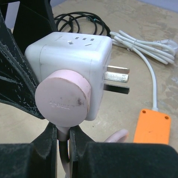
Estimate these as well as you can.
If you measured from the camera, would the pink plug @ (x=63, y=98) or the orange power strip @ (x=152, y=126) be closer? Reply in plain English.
The pink plug, I think.

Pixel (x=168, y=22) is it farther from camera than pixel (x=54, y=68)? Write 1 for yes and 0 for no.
1

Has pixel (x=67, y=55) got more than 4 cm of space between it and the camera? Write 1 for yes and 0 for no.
1

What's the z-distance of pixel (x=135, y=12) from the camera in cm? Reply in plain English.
I'd estimate 56.5 cm.

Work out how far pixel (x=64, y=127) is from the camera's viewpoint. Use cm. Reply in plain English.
10.7 cm from the camera.

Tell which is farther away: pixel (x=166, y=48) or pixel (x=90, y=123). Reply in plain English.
The more distant is pixel (x=166, y=48).

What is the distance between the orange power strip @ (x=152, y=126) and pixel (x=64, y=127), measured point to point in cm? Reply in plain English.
Somewhere around 21.8 cm.

